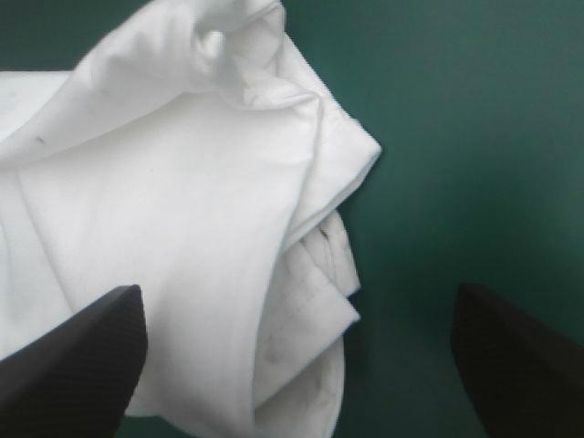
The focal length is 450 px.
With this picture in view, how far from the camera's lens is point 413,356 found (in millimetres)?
156

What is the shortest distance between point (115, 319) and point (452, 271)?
104 mm

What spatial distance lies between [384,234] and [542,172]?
0.171ft

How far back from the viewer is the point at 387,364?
15.9 centimetres

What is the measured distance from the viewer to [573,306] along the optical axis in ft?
0.447

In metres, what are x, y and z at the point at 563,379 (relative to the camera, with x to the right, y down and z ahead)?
(0.046, 0.030, 0.076)

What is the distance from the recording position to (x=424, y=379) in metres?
0.154

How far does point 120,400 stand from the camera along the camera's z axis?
4.23 inches

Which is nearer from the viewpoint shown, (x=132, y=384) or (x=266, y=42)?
(x=132, y=384)

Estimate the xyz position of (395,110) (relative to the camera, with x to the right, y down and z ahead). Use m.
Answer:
(0.036, -0.030, 0.155)

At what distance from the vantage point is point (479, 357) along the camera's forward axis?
106 mm

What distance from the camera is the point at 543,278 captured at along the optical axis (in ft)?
0.456

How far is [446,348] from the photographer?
0.151 metres

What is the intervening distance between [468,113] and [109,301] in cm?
11.9

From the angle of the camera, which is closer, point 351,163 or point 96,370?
point 96,370

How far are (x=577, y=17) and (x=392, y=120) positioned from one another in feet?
0.200
